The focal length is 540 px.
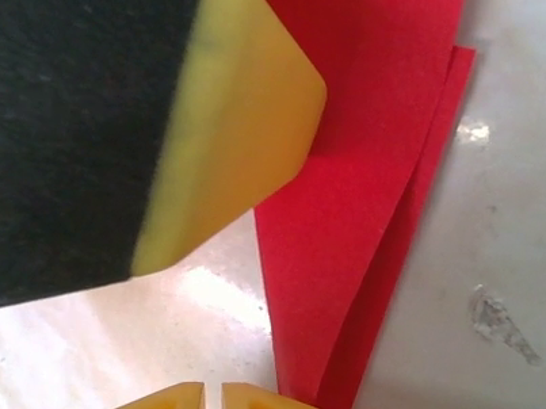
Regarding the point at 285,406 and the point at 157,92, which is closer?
the point at 157,92

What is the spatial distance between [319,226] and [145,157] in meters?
0.049

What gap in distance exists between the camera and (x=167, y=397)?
8.1cm

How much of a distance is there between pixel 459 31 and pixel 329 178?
30mm

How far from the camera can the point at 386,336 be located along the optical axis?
0.092 m

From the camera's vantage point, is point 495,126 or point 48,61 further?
point 495,126

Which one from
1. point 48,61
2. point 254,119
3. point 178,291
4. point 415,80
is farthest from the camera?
point 178,291

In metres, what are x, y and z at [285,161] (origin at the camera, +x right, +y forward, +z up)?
(0.002, 0.079, 0.006)

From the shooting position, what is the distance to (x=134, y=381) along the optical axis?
0.117 meters

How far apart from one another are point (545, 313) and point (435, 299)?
1.5 cm

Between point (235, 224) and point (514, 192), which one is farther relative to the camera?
point (235, 224)

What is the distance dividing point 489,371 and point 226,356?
0.047m

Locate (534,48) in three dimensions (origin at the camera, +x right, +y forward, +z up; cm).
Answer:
(3.6, 7.9, 2.2)

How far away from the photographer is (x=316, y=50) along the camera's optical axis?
0.092 metres

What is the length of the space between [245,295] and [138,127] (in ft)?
0.199

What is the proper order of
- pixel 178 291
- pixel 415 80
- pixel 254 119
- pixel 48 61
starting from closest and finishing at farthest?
pixel 48 61, pixel 254 119, pixel 415 80, pixel 178 291

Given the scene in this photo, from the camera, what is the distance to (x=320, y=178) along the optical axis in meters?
0.093

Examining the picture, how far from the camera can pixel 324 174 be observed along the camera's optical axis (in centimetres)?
9.3

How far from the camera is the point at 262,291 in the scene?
101 millimetres

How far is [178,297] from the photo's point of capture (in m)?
0.110

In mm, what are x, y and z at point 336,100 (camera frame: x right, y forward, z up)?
(10, 91, 17)

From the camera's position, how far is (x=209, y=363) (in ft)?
0.354

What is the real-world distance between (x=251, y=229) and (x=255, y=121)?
0.041 m
